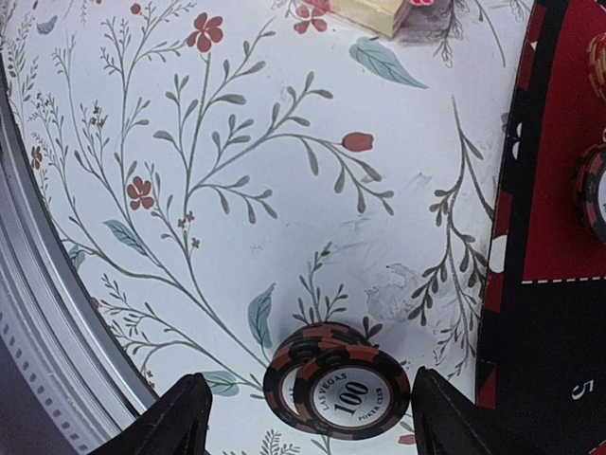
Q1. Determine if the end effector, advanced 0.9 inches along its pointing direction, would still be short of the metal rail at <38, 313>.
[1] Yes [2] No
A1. [1]

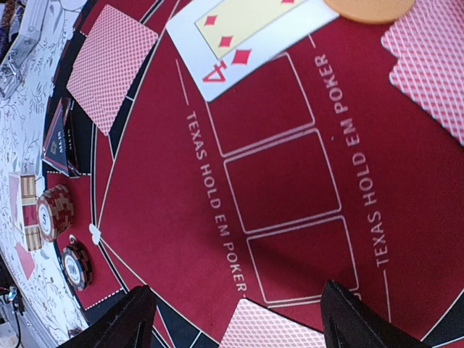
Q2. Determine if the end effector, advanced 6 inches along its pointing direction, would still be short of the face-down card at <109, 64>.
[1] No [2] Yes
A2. [1]

